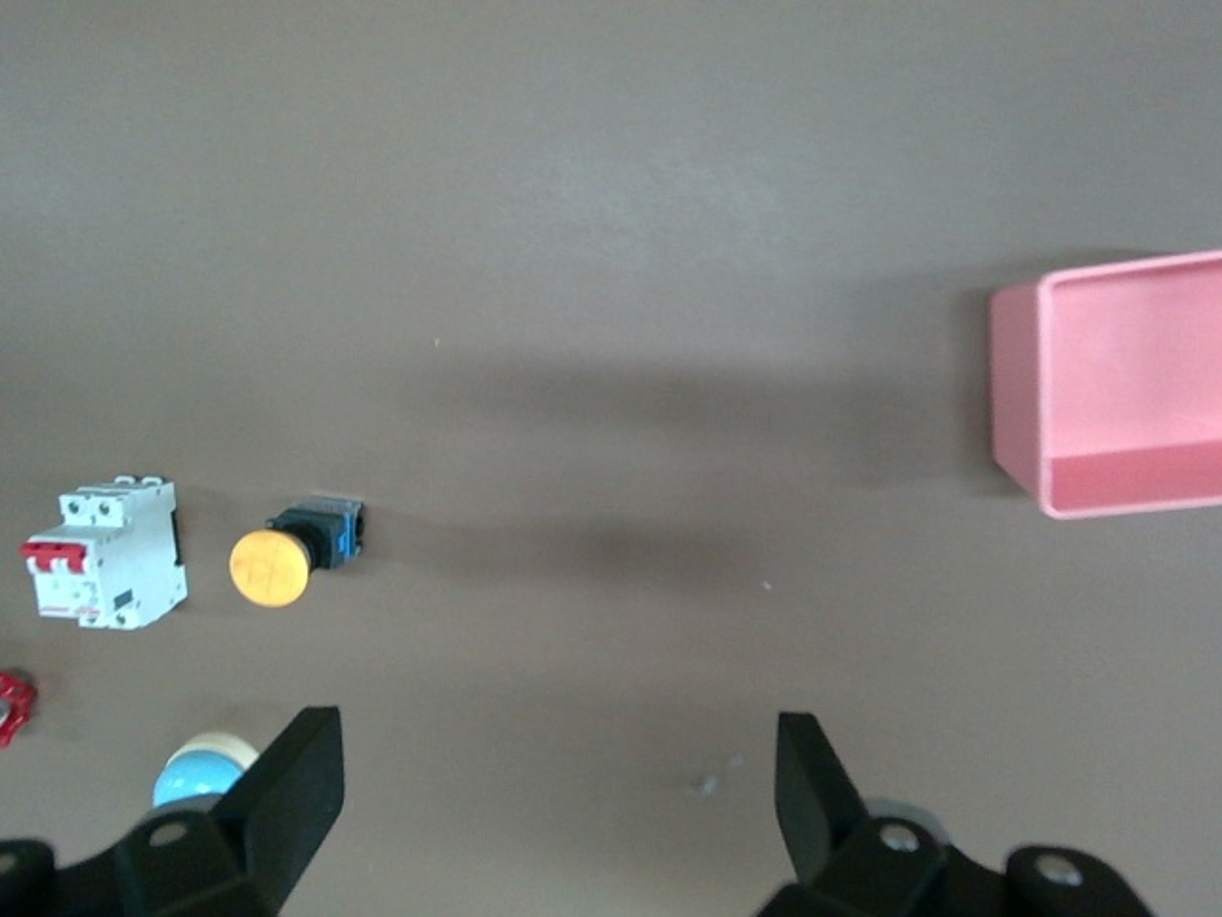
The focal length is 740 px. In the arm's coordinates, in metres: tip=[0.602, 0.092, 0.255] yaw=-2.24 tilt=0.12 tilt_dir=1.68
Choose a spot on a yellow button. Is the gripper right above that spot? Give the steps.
Yellow button: at (270, 562)
Spot straight below the gripper: (630, 477)
Offset right in the picture ≈ -0.171 m
Offset up in the picture ≈ -0.027 m
Picture right, in the arm's axes = (cos(yaw), sin(yaw)) = (cos(-2.24), sin(-2.24)) = (-0.620, -0.784)
Picture up, in the arm's axes = (-sin(yaw), cos(yaw)) = (0.784, -0.620)
Move = offset right * picture right + offset up * picture up = -0.171 * (-0.620, -0.784) + (-0.027) * (0.784, -0.620) = (0.085, 0.151) m
Goal = tip + move = (0.602, 0.092) + (0.085, 0.151) = (0.687, 0.243) m
Length of the move = sqrt(0.085^2 + 0.151^2) = 0.173 m
Lined up (within 0.02 m)? 0.173 >= 0.02, so no
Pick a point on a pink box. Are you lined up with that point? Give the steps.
Pink box: at (1110, 348)
Spot straight below the gripper: (630, 477)
Offset right in the picture ≈ 0.249 m
Offset up in the picture ≈ 0.071 m
Picture right, in the arm's axes = (cos(yaw), sin(yaw)) = (cos(-2.24), sin(-2.24)) = (-0.620, -0.784)
Picture up, in the arm's axes = (-sin(yaw), cos(yaw)) = (0.784, -0.620)
Move = offset right * picture right + offset up * picture up = 0.249 * (-0.620, -0.784) + 0.071 * (0.784, -0.620) = (-0.099, -0.239) m
Goal = tip + move = (0.602, 0.092) + (-0.099, -0.239) = (0.503, -0.147) m
Length of the move = sqrt((-0.099)^2 + (-0.239)^2) = 0.259 m
Lined up (within 0.02 m)? 0.259 >= 0.02, so no
